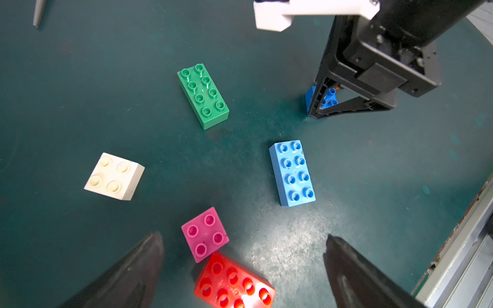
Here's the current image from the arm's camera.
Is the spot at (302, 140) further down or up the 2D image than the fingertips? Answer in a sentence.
The spot at (302, 140) is further up in the 2D image.
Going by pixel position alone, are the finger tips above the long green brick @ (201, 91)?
No.
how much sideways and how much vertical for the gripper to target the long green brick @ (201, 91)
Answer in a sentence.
Adjust 4.7 cm left and 5.7 cm up.
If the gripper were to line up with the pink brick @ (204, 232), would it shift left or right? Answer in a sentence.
I'm going with left.
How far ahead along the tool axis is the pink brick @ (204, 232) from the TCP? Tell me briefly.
4.1 cm along the approach axis.
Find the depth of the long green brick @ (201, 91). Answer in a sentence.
Its depth is about 18.8 cm.
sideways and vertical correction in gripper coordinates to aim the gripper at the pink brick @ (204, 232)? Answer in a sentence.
It's 3.5 cm left and 3.9 cm down in the gripper's frame.
